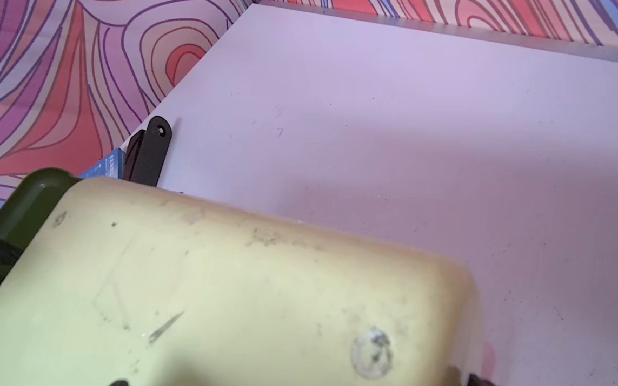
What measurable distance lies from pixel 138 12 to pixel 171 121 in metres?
0.20

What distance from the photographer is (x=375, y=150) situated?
0.41 meters

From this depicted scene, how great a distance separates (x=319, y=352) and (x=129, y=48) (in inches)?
28.59

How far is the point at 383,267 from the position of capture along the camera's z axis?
9.3cm

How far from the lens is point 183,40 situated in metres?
0.73

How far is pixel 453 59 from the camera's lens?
436 mm

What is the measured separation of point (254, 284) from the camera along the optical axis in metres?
0.10

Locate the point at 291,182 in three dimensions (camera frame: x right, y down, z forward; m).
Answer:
(-0.022, -0.012, 0.441)

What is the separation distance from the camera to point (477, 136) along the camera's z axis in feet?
1.22

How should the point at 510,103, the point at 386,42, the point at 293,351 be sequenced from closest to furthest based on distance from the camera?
the point at 293,351, the point at 510,103, the point at 386,42

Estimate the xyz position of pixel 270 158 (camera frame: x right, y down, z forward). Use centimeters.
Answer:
(-5.2, -4.2, 47.8)

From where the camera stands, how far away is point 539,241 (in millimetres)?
296

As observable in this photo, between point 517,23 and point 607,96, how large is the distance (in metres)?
0.14

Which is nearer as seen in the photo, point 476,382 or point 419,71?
point 476,382

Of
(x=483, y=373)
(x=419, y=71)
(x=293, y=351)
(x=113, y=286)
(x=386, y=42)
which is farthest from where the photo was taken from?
(x=386, y=42)

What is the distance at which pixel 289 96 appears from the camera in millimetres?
529

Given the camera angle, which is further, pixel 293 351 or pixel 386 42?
pixel 386 42

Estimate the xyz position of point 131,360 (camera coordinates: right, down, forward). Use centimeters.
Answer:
(-5.2, 4.6, 10.5)

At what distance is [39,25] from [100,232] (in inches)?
24.06

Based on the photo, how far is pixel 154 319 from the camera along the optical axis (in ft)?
0.36

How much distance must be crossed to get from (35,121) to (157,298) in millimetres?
665

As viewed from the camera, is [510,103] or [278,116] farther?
[278,116]

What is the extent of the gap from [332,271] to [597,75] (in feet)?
1.29
